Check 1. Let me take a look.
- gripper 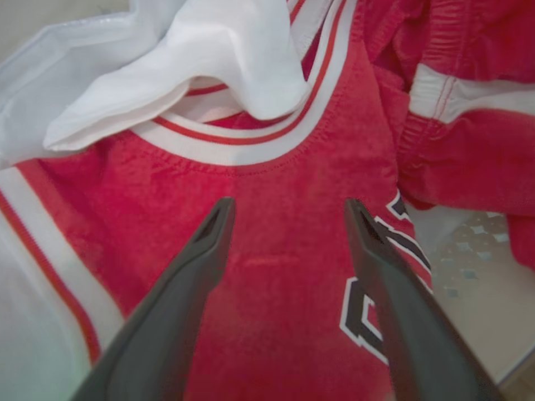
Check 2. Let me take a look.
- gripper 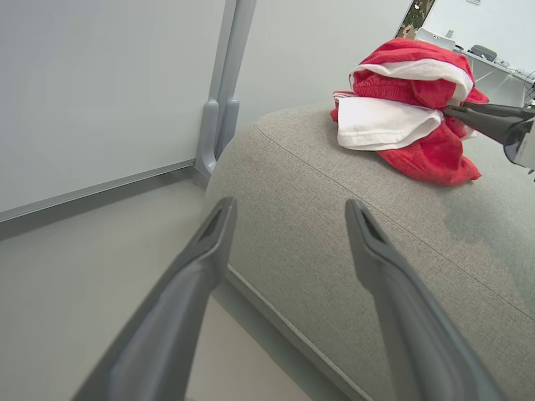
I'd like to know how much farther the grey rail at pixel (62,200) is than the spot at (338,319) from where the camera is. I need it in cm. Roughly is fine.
Estimated 17 centimetres.

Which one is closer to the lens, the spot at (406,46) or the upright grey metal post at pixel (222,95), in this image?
Going with the spot at (406,46).

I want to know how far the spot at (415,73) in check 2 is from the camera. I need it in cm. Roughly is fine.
Somewhere near 30 centimetres.

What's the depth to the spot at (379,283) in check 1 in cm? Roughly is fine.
8 centimetres, roughly.

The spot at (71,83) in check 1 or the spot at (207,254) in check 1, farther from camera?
Probably the spot at (71,83) in check 1.

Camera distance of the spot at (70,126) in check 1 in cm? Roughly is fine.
11 centimetres, roughly.

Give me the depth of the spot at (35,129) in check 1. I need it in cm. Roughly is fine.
Roughly 11 centimetres from the viewpoint.

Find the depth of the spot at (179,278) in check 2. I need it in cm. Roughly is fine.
7 centimetres.

